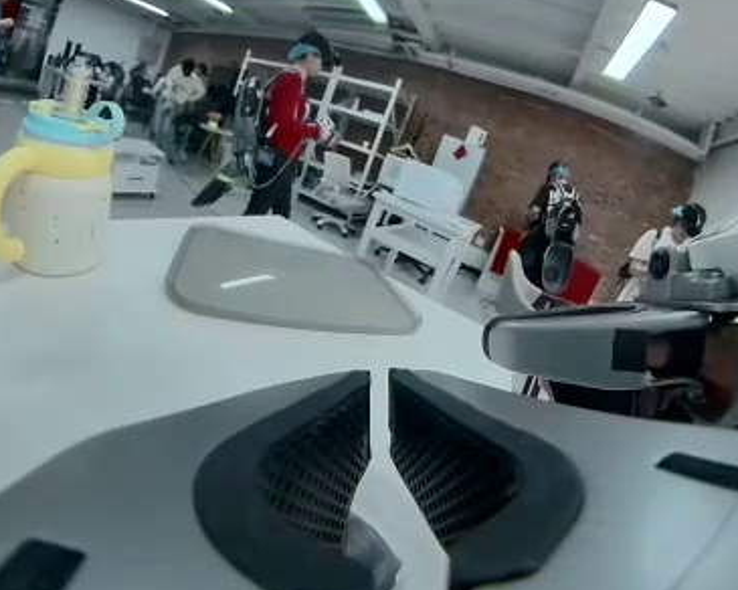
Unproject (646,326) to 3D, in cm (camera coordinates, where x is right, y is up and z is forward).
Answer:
(12.0, -2.0, 10.9)

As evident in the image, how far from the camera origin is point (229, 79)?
4.244 meters

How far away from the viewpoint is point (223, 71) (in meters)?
4.207

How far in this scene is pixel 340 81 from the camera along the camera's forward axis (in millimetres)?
3433

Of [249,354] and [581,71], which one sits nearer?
[249,354]

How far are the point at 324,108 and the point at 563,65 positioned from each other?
313.7 centimetres

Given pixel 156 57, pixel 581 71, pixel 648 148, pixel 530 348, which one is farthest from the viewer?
pixel 156 57

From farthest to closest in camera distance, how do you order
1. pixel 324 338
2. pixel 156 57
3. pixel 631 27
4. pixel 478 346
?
pixel 156 57
pixel 631 27
pixel 478 346
pixel 324 338

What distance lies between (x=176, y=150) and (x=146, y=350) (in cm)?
455.7

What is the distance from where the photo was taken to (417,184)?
1.759 meters

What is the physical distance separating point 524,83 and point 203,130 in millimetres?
4263

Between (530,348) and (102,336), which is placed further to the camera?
(102,336)

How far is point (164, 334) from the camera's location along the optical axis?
27.7cm

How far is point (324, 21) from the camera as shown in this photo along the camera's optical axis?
3.203m

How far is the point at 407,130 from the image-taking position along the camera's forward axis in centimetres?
371.5

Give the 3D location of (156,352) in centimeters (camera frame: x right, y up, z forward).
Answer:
(-19.1, -6.0, 25.5)

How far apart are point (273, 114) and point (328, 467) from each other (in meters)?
1.692

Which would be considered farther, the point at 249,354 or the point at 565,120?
the point at 565,120

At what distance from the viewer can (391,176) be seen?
2.205 m

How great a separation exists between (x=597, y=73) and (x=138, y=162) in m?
4.775

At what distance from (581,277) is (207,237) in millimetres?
3493

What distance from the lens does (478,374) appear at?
16.85 inches

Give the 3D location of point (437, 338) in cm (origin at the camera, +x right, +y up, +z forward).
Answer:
(10.6, -7.0, 48.2)
